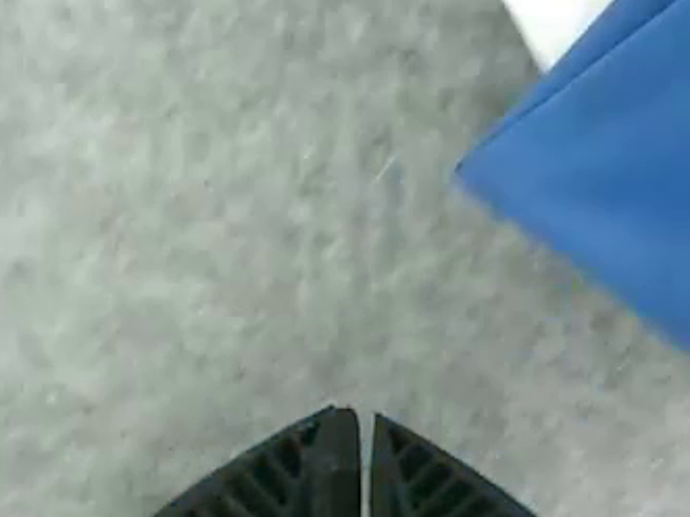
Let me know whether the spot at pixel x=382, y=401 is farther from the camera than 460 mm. No
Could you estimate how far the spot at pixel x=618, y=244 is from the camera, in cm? Approximately 17.2 cm
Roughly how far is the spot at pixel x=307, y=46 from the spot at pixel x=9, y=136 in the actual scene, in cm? Approximately 7.0 cm
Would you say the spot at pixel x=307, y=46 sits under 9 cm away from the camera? No
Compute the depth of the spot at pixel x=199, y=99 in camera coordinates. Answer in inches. Approximately 8.1 in
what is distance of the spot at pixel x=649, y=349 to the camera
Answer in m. Approximately 0.220 m
